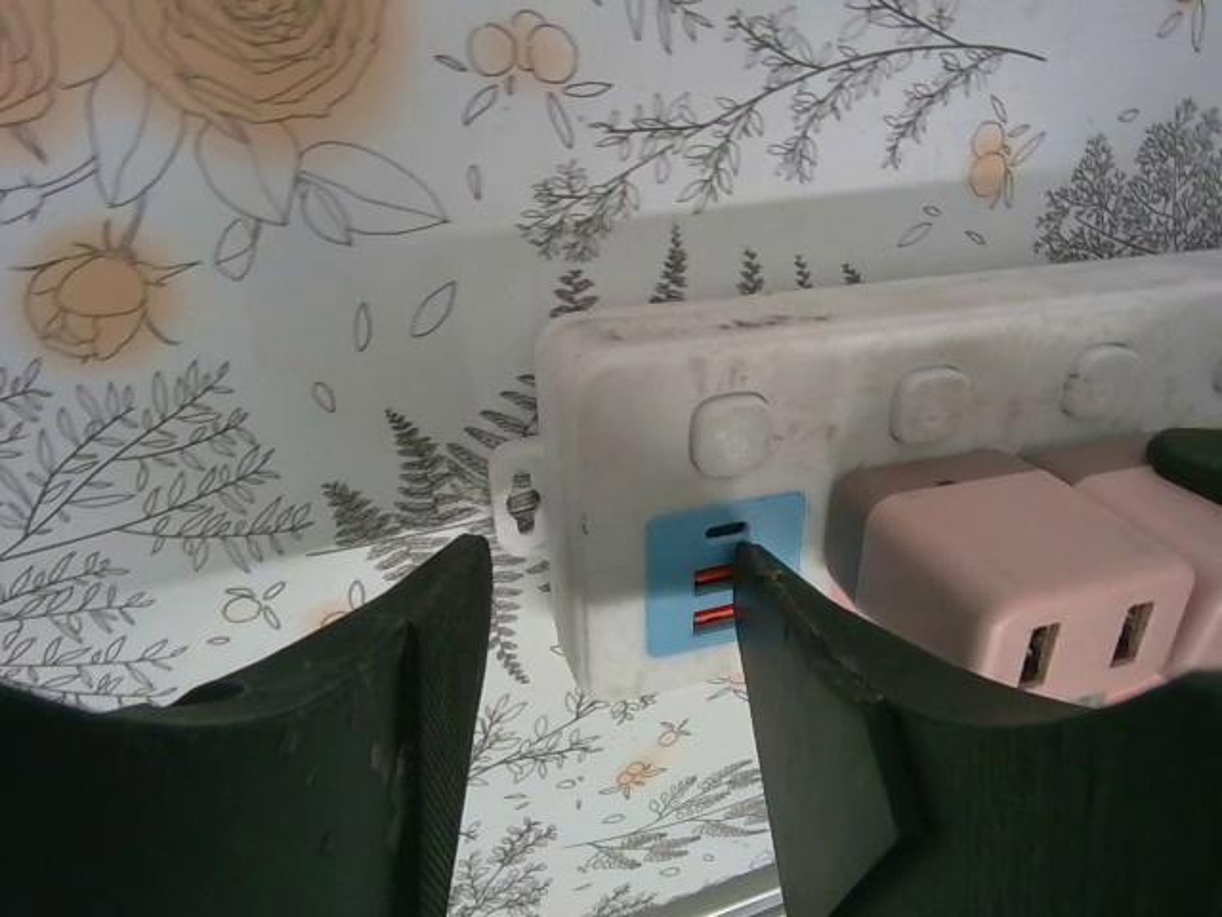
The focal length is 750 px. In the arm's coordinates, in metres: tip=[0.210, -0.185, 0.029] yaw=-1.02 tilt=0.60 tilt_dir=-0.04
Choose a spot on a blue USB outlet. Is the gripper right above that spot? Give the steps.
Blue USB outlet: at (690, 545)
Where the gripper would land: (610, 554)
Offset right in the image ≈ 0.013 m
Offset up in the image ≈ 0.004 m
Image right, in the arm's axes = (cos(yaw), sin(yaw)) = (cos(-1.02), sin(-1.02)) = (0.523, -0.852)
Image up, in the arm's axes = (-sin(yaw), cos(yaw)) = (0.852, 0.523)
Move = offset right × image right + offset up × image up = 0.013 × (0.523, -0.852) + 0.004 × (0.852, 0.523) = (0.010, -0.009) m
New position = tip + move = (0.210, -0.185) + (0.010, -0.009) = (0.220, -0.194) m
Length of the move = √(0.010² + (-0.009)²) = 0.013 m
Lined up (within 0.02 m)? 0.013 < 0.02, so yes
